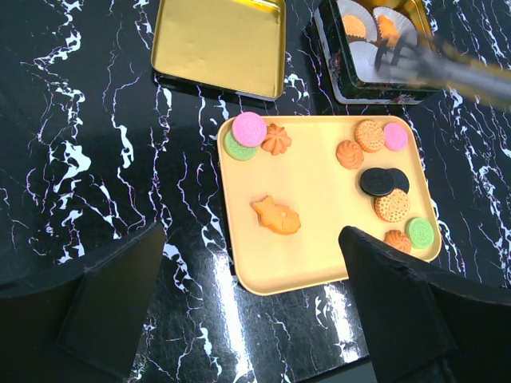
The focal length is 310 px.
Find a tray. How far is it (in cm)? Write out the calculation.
Pixel: (306, 179)
Edges: (310, 116), (343, 278)
Apparent size = √((343 - 310)² + (278 - 116)²) = 165 px
True size ≈ 22.2 cm
Depth = focal length · true size / apparent size = 310 · 22.2 / 165 = 41.7 cm
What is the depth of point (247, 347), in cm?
34.5
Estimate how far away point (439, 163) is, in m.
0.498
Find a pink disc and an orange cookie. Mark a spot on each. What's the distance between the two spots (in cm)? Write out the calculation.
Pink disc: at (249, 127), depth ≈ 38.7 cm
Orange cookie: at (393, 207), depth ≈ 42.5 cm
Offset in the image plane ≈ 22.1 cm
Depth offset = 42.5 - 38.7 = 3.8 cm
Distance = √(offset in the image plane² + depth offset²) = √(22.1² + 3.8²) = 22.4 cm
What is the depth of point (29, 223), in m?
0.311
